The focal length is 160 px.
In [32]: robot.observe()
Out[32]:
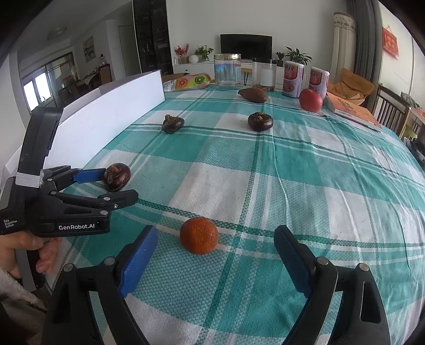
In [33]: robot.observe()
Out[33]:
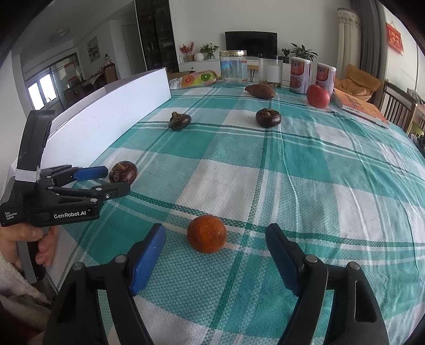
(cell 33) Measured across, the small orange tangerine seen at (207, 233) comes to 3.1 cm.
